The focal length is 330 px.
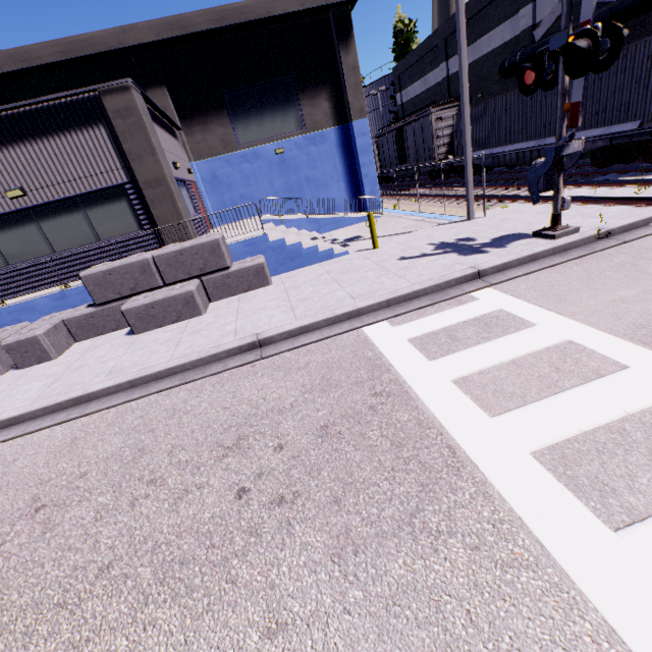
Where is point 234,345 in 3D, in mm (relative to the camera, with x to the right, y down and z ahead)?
(-1846, 402, 6602)

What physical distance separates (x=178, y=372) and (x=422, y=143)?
25510 mm

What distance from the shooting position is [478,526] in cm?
274

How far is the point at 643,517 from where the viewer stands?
2521 millimetres

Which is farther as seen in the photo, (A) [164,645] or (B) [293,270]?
(B) [293,270]

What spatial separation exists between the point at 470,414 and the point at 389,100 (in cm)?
4952

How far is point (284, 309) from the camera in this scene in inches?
311

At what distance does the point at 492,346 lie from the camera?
16.3 ft

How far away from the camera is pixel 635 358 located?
13.3 feet

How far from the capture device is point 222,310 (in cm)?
903

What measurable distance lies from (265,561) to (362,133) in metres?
20.7

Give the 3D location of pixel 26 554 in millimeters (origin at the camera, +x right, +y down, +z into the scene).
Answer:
(-3284, 2512, 3580)

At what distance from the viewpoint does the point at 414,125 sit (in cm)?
2502

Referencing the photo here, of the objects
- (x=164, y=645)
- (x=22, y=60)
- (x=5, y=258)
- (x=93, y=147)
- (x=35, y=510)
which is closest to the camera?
(x=164, y=645)

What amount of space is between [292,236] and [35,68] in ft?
48.1

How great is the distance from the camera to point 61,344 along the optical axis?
8.98 meters

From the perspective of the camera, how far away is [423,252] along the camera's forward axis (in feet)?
30.9

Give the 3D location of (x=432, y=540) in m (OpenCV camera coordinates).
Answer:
(0.89, 1.80, 2.73)

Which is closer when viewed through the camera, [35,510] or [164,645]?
[164,645]

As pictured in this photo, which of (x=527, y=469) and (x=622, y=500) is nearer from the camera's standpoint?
(x=622, y=500)

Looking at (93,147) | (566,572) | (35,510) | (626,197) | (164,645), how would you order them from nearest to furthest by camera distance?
(566,572)
(164,645)
(35,510)
(626,197)
(93,147)

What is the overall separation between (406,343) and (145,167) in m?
10.2

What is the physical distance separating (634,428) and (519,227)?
301 inches
